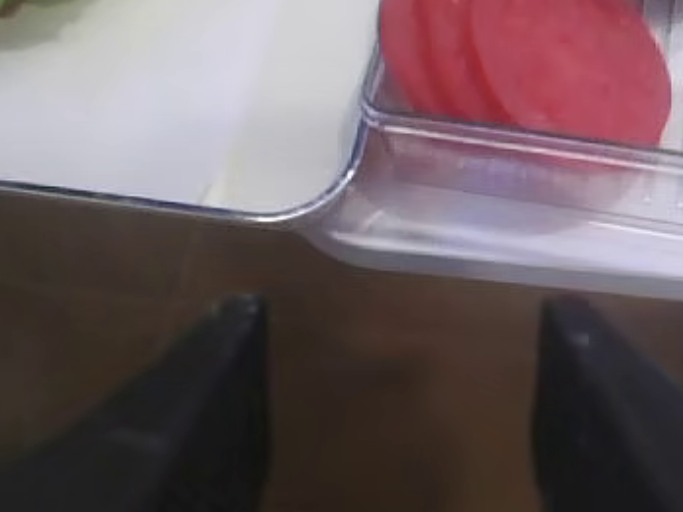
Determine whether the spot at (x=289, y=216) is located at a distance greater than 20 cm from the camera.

yes

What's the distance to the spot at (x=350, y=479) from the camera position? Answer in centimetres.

Roughly 113.2 cm from the viewpoint.

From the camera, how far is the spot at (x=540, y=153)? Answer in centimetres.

The spot at (x=540, y=153) sits about 28.5 cm away.

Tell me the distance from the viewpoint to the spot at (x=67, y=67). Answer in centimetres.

Around 36.8 cm.

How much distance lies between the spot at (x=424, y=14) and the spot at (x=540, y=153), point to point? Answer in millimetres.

Roughly 57 mm.

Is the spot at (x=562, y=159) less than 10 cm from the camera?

no

